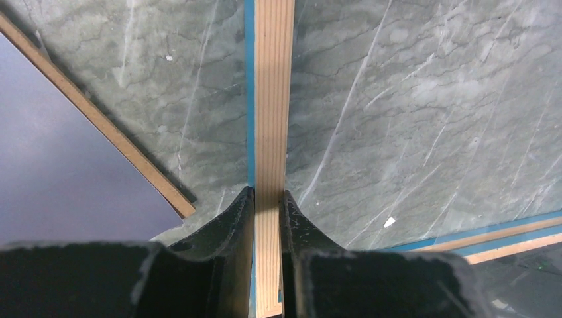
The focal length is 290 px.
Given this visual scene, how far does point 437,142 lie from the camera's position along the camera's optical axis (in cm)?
18.8

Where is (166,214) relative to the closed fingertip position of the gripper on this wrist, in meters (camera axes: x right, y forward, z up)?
(-0.055, 0.004, -0.012)

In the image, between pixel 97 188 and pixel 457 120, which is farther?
pixel 457 120

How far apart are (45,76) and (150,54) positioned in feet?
0.13

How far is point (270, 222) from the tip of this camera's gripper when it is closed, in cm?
1.7

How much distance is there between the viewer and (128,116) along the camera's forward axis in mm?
126

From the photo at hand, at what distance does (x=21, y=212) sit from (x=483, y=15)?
0.25m

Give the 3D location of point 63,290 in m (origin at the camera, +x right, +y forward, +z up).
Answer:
(-0.024, 0.031, -0.014)

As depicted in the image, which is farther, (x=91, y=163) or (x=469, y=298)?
(x=91, y=163)

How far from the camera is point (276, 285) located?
0.17 metres

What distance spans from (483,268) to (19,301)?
0.35 metres

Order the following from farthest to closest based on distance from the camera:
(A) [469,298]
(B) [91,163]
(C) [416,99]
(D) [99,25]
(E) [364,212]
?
(E) [364,212], (C) [416,99], (B) [91,163], (D) [99,25], (A) [469,298]

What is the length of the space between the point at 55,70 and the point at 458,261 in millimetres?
138

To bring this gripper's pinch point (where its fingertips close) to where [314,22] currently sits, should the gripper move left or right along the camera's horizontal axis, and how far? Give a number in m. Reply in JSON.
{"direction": "right", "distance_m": 0.021}

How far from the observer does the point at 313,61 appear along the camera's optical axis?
0.446ft

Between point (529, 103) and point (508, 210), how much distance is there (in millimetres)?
112

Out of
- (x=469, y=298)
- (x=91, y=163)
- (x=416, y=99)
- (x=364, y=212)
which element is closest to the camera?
(x=469, y=298)

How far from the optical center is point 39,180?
125mm

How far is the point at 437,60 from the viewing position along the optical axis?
15.5 centimetres

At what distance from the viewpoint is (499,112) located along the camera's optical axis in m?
0.19

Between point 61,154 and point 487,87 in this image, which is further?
point 487,87

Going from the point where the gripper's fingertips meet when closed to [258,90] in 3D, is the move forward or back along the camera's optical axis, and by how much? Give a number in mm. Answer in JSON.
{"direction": "back", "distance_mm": 27}

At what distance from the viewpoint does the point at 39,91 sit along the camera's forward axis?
10.8cm

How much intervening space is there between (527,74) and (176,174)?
0.22 m

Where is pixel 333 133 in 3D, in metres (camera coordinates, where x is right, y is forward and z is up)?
(0.030, 0.161, 0.015)

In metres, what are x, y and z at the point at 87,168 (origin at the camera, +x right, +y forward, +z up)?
(-0.088, 0.129, -0.004)

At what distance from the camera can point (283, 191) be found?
0.481 feet
